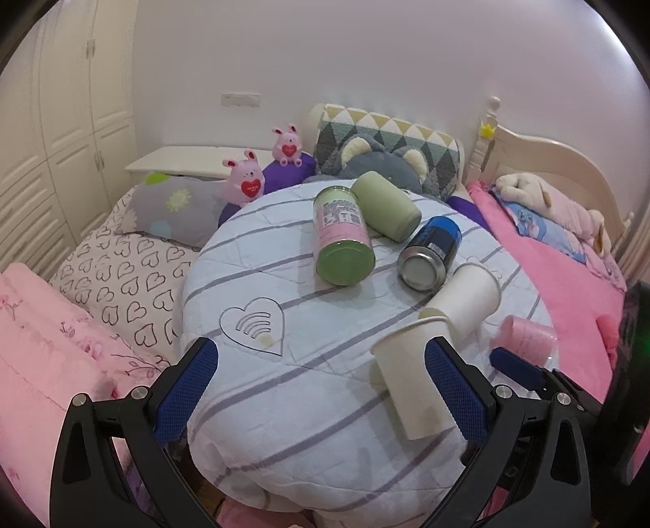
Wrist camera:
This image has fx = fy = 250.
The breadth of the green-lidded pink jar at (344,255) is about 6 centimetres.
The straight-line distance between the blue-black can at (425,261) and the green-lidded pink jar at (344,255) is 10 centimetres.
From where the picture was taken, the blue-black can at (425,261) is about 27 centimetres away.
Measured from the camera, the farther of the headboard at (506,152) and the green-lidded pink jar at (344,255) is the headboard.
